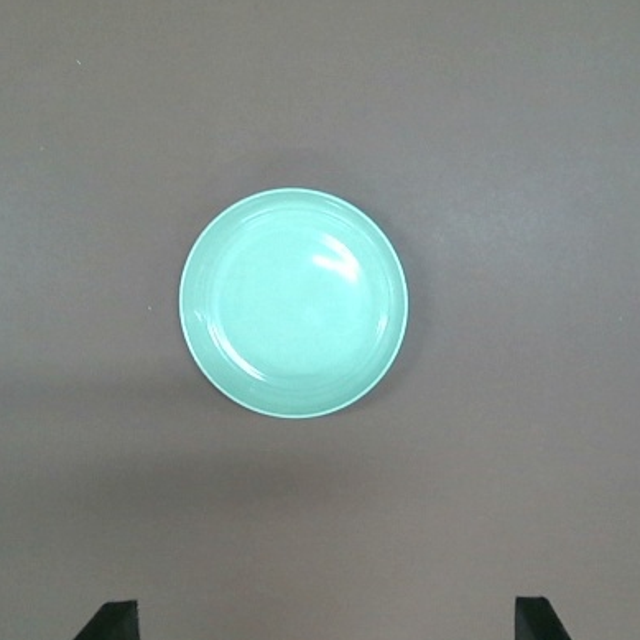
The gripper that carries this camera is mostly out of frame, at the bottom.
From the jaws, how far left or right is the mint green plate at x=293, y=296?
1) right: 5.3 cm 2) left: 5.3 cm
2)
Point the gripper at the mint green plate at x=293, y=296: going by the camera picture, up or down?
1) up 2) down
1)
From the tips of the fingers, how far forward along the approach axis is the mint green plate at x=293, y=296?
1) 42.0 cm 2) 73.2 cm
1)
